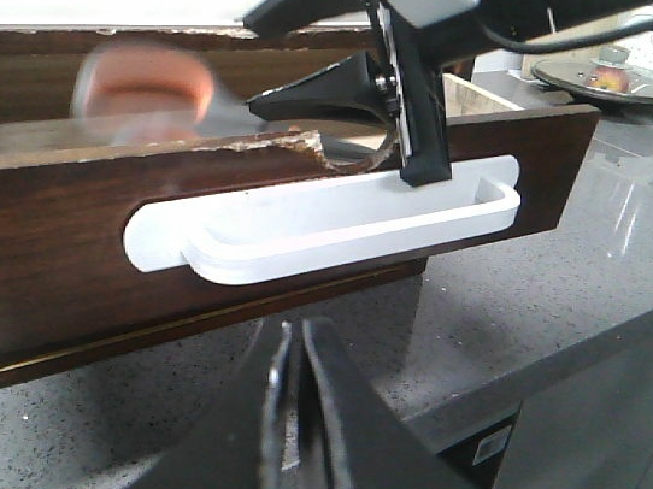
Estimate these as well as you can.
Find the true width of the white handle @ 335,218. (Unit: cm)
3.7 cm
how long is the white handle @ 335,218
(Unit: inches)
7.1 in
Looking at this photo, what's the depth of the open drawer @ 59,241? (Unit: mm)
219 mm
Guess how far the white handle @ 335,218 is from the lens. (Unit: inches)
10.2 in
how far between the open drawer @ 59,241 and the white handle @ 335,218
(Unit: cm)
11.1 cm
